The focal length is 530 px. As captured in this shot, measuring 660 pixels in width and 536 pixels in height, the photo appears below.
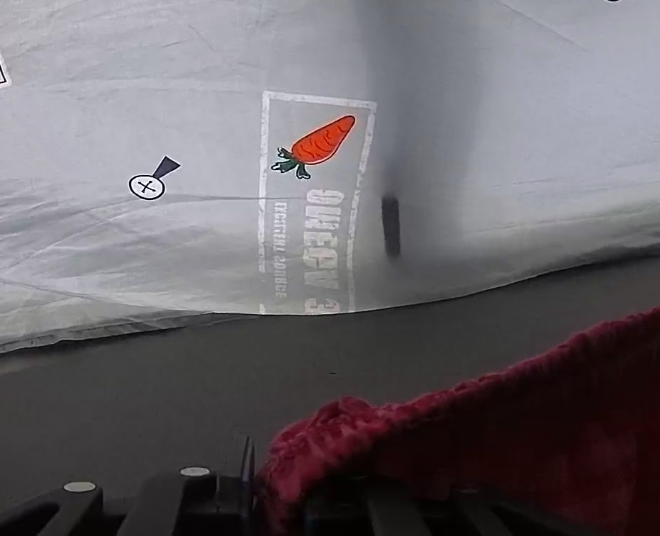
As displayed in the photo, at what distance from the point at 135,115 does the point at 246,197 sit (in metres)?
0.114

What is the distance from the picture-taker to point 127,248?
0.436 m

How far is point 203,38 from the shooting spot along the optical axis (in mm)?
343

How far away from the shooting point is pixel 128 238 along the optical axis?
1.419 ft

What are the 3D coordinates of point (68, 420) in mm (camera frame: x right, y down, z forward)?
(-229, 132, 409)

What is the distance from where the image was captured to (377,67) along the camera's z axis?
36.7 cm

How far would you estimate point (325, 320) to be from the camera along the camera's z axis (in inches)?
18.90

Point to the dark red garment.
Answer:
(628, 447)

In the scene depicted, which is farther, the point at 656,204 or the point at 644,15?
the point at 656,204

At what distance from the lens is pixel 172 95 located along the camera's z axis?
36.5cm

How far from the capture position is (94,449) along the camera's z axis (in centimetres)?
38.0

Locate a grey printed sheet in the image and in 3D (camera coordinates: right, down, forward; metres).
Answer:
(131, 92), at (-0.143, -0.134, 0.358)

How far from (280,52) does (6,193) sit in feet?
0.838

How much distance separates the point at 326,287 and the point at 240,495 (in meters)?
0.377

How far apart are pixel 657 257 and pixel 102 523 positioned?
0.588 meters

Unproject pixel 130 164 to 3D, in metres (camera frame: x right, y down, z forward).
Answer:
(-0.157, -0.086, 0.395)

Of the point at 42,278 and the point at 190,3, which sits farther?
the point at 42,278

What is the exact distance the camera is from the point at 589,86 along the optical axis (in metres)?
0.393

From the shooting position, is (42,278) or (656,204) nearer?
(42,278)

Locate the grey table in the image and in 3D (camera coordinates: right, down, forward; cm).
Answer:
[131, 398], at (-17.1, 11.1, 42.5)
